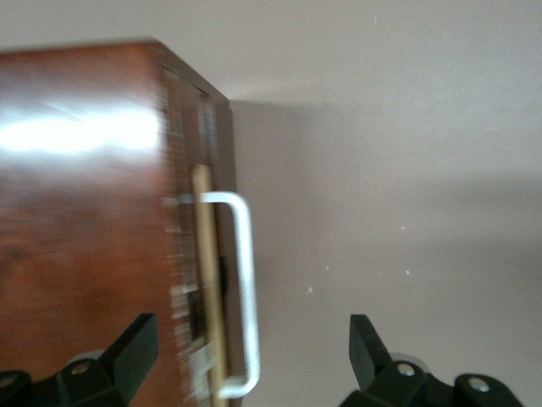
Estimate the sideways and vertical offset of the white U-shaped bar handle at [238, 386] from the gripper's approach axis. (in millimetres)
Left: 20 millimetres / down: 102 millimetres.

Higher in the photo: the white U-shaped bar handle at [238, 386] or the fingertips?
The fingertips.

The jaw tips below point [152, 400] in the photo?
No.

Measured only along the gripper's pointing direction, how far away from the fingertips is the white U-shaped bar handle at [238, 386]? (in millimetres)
109 millimetres.

